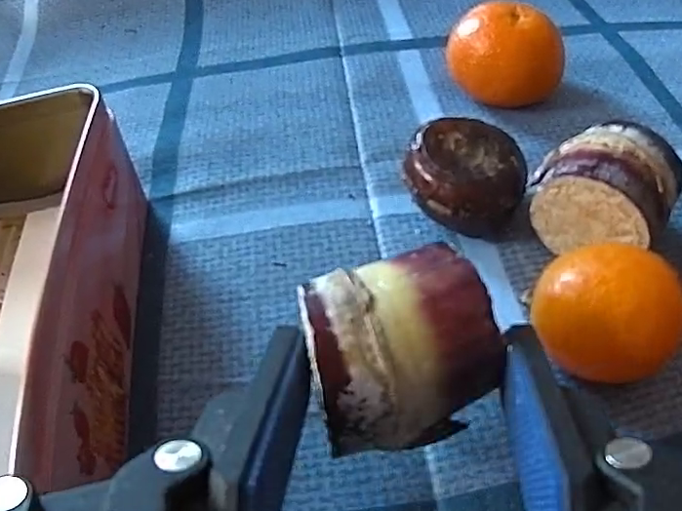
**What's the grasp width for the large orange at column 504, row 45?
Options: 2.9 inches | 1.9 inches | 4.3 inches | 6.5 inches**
1.9 inches

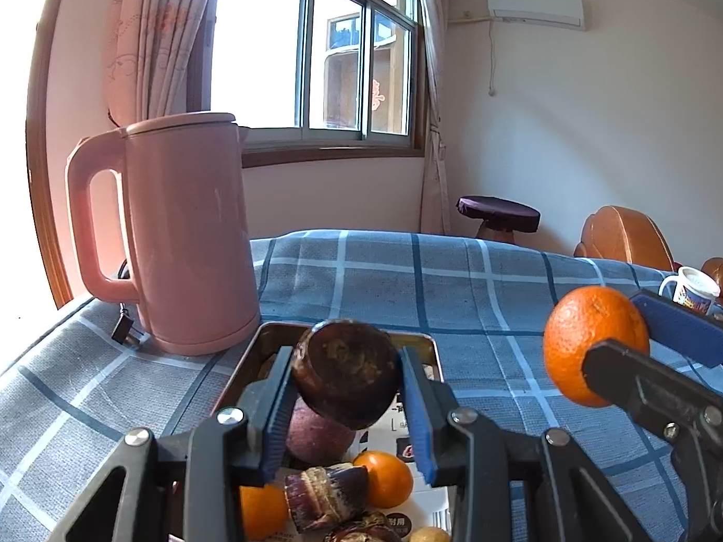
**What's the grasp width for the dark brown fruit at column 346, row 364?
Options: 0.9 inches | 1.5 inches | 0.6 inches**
1.5 inches

